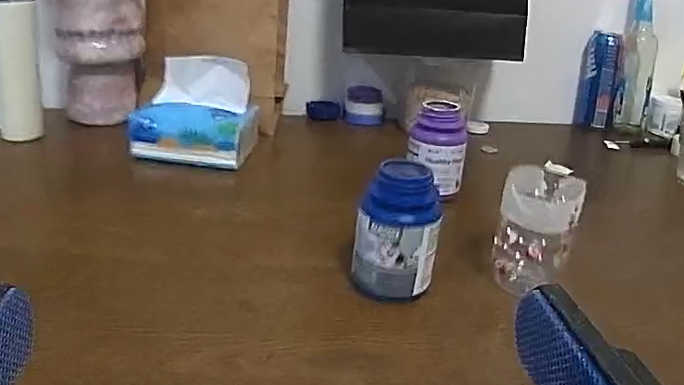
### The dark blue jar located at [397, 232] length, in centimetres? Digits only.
10.5

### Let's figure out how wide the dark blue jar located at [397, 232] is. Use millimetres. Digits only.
60

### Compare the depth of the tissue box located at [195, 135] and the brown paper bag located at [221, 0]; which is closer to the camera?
tissue box

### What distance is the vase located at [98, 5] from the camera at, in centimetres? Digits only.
73.0

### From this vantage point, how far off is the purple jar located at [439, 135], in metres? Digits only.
0.569

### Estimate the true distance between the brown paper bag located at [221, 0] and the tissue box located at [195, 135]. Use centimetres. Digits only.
22.3

